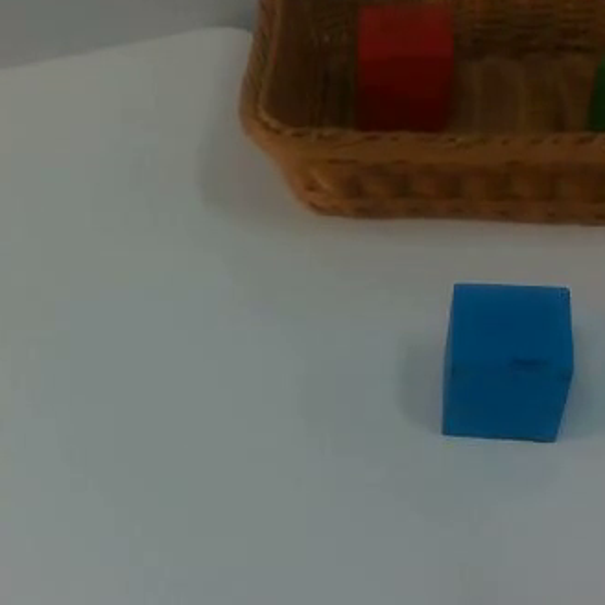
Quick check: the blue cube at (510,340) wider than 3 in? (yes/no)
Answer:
No.
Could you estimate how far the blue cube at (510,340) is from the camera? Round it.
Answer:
Depth: 19 in.
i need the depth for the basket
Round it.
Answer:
I'd estimate 21 in.
